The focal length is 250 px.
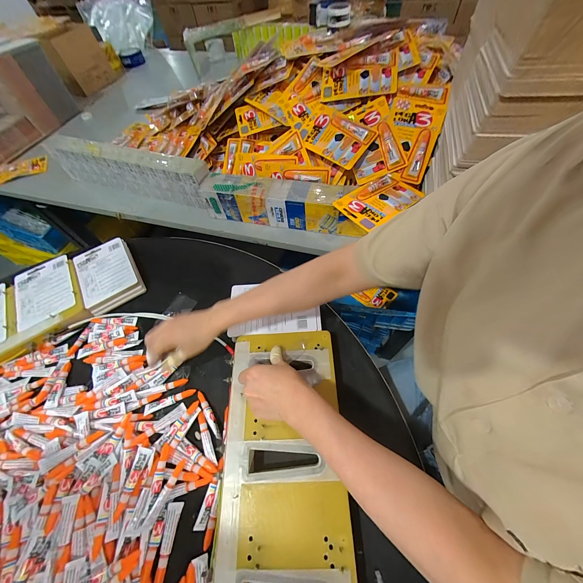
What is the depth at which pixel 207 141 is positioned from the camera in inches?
29.52

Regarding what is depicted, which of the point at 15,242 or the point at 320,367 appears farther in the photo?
the point at 15,242

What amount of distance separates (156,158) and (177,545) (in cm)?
75.5

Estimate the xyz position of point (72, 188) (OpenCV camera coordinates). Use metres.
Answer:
(-0.714, -0.335, 0.815)

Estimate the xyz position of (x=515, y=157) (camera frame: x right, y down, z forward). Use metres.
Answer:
(0.170, -0.102, 0.189)

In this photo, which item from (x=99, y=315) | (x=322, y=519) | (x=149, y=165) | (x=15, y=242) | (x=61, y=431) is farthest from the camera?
(x=15, y=242)

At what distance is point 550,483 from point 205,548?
0.399m

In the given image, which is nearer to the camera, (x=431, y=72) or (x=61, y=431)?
(x=61, y=431)

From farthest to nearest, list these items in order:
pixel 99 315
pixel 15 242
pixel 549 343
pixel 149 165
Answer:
pixel 15 242 > pixel 149 165 > pixel 99 315 > pixel 549 343

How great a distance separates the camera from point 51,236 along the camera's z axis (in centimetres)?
130.1

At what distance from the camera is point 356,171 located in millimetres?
584

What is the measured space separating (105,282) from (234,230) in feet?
1.012

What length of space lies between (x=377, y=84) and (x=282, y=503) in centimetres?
81.9

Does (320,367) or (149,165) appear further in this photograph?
(149,165)

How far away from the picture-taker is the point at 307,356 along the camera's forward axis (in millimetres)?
421

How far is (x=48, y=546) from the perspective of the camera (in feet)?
1.099

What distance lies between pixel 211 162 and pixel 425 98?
1.888 feet

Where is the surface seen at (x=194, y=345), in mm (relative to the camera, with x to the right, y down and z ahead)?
(-151, 84, 389)

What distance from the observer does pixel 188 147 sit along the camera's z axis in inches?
30.82

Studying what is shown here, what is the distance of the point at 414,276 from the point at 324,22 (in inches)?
61.40

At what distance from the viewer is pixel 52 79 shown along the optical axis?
100.1 centimetres

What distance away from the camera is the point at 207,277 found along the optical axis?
0.576m

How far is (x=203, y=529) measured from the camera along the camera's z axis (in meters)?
0.341
